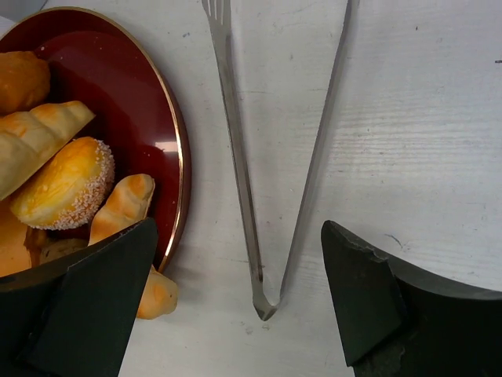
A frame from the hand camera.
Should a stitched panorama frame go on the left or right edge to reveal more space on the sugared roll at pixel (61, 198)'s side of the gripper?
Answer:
Left.
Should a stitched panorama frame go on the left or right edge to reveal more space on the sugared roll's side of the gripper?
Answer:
Left.
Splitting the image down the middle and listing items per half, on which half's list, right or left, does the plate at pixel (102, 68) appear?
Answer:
Left.
